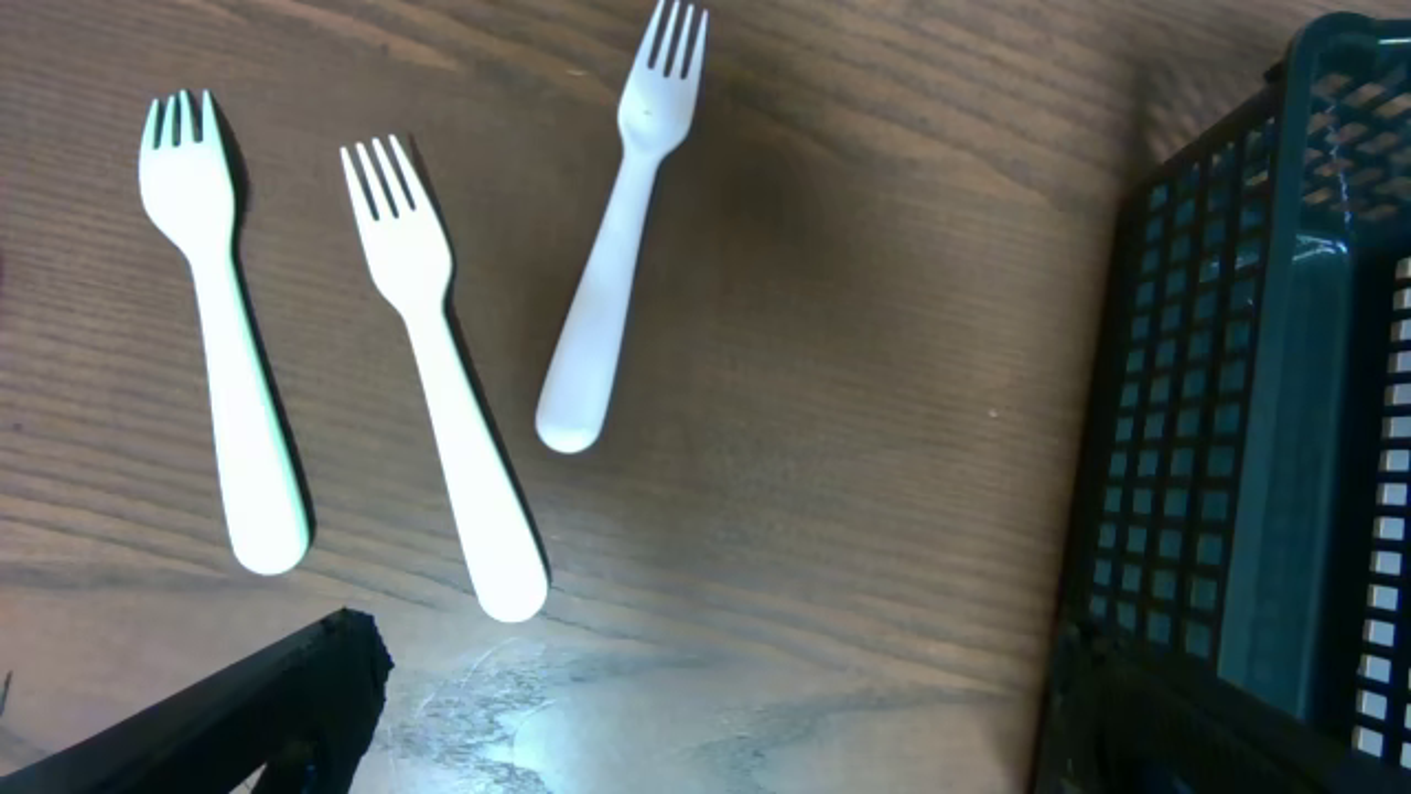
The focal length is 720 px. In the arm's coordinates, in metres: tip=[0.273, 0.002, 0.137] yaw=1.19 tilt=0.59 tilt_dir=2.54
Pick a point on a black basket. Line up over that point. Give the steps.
Black basket: pixel (1237, 572)
Where the gripper would land: (642, 551)
Gap right in the picture ≈ 0.146 m
Gap up in the picture ≈ 0.001 m
Picture right, in the arm's axes = (cos(yaw), sin(yaw)) = (cos(1.19), sin(1.19)) = (0.372, 0.928)
Picture up, in the arm's axes = (-sin(yaw), cos(yaw)) = (-0.928, 0.372)
Move = gap right * picture right + gap up * picture up = 0.146 * (0.372, 0.928) + 0.001 * (-0.928, 0.372) = (0.053, 0.136) m
Goal = tip + move = (0.273, 0.002) + (0.053, 0.136) = (0.326, 0.138) m
Distance to move = sqrt(0.053^2 + 0.136^2) = 0.146 m
Lined up before the move (within 0.02 m)? 0.146 >= 0.02, so no
